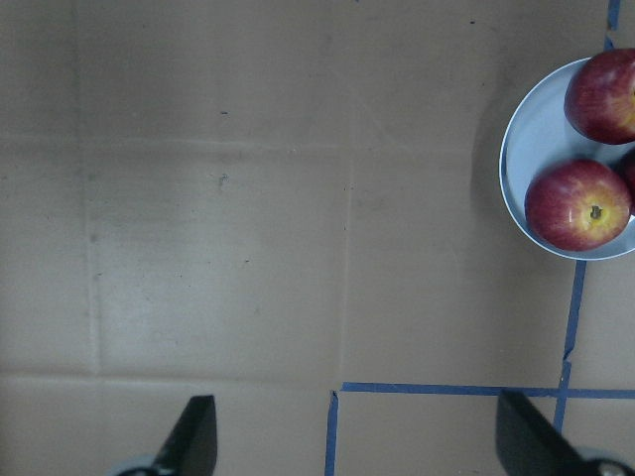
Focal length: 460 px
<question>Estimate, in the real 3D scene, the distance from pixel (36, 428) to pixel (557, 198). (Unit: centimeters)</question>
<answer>It's about 55.6 cm.</answer>
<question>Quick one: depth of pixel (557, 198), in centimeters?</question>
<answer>Pixel (557, 198) sits about 38.5 cm away.</answer>
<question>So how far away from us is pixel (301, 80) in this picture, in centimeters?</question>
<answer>I'd estimate 42.5 cm.</answer>
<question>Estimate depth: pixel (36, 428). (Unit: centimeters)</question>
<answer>I'd say 48.0 cm.</answer>
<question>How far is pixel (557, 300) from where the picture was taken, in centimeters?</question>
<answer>It's 46.6 cm away.</answer>
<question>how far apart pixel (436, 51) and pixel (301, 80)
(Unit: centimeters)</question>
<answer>12.6 cm or so.</answer>
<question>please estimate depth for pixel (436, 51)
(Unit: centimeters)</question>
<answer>Roughly 42.2 cm from the viewpoint.</answer>
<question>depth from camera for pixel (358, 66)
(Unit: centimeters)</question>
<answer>I'd say 42.3 cm.</answer>
